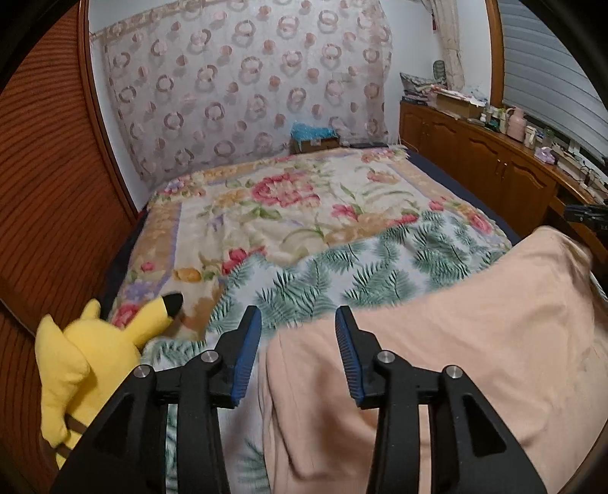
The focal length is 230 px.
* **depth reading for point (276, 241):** 68.2 cm
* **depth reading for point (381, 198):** 82.9 cm
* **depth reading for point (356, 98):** 155.7 cm
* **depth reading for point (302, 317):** 43.0 cm
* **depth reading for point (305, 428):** 12.4 cm
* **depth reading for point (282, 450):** 11.4 cm
